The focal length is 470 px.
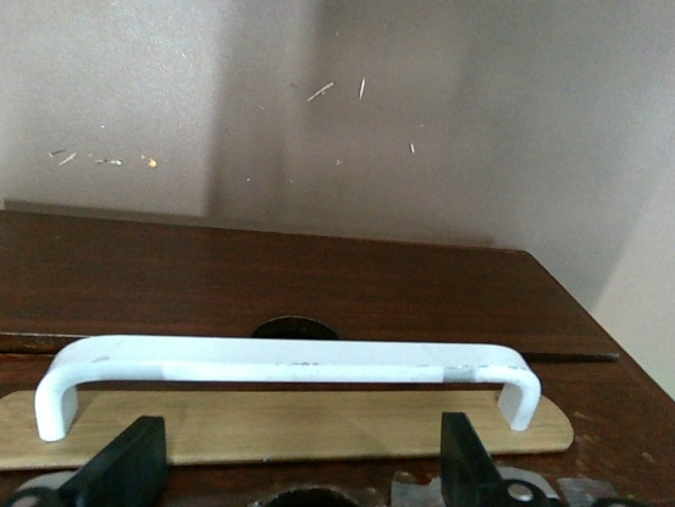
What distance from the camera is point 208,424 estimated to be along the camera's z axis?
6.20 inches

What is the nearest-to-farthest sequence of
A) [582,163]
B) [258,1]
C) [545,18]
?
[258,1] < [545,18] < [582,163]

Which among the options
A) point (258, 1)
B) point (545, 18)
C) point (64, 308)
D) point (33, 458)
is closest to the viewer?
point (33, 458)

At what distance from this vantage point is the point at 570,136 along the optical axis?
0.294m

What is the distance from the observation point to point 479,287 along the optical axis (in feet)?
0.887

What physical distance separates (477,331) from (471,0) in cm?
17.1

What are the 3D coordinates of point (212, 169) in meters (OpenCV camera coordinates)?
(-0.071, -0.048, 0.269)

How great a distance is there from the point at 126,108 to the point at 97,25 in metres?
0.040

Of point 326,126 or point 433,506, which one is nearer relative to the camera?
point 433,506

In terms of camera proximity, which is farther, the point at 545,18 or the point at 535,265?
the point at 535,265

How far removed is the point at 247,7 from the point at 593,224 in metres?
0.266

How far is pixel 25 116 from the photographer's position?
9.41 inches

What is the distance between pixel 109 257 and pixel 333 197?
130 mm

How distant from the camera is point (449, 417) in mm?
142

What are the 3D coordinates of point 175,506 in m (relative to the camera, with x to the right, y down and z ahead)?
(-0.047, 0.073, 0.137)

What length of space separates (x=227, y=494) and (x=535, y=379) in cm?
10.9

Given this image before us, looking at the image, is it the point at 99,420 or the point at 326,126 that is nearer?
the point at 99,420

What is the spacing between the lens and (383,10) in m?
0.241

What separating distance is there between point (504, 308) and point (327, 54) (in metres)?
0.165

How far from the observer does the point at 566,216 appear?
0.324 m

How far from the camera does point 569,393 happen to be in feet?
0.674

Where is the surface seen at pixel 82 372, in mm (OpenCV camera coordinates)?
(-74, 34, 137)

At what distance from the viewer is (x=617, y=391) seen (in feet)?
0.697
